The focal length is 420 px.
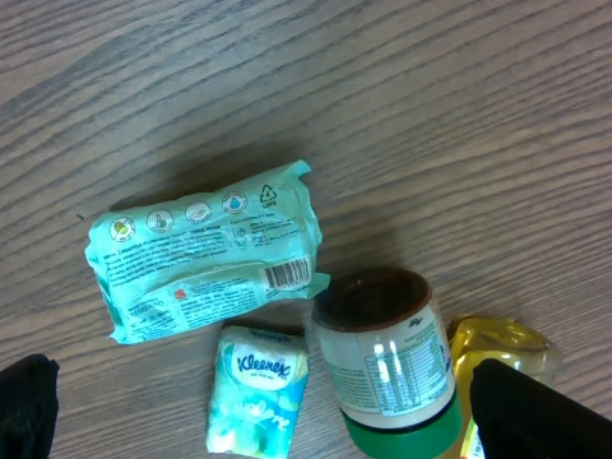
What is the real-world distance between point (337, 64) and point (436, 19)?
0.191 ft

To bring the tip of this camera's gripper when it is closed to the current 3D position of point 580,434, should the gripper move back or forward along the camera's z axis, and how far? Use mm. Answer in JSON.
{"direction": "back", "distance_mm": 28}

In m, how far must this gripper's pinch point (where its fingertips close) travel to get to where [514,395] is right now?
0.049

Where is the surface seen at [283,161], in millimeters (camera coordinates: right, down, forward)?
(-13, -38, 231)

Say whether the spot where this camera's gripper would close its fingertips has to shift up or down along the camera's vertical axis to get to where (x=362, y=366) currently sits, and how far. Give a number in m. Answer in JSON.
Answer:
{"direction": "down", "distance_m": 0.031}

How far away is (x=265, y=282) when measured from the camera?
22.2cm

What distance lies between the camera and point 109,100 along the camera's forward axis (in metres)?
0.208

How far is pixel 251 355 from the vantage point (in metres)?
0.230

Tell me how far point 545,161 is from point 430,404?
15.8cm

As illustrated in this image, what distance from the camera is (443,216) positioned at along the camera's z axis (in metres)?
0.255

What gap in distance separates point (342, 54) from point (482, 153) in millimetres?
101

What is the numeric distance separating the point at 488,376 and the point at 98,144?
0.208 metres

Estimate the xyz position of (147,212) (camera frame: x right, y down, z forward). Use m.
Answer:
(-0.079, -0.009, 0.200)

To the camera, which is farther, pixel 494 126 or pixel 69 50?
pixel 494 126

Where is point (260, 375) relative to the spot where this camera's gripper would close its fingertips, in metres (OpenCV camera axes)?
(-0.018, 0.048, 0.136)

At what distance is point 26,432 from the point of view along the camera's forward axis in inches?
3.11

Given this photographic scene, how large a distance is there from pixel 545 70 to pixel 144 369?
11.57 inches

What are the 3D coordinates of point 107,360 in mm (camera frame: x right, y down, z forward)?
(-122, 80, 245)

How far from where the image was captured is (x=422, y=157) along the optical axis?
0.244m

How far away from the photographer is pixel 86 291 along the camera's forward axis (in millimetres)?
232

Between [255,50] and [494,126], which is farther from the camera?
[494,126]

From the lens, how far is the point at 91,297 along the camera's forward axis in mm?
233

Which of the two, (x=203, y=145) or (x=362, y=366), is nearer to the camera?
(x=362, y=366)

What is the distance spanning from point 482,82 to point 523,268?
0.120 meters

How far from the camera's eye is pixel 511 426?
0.083 metres
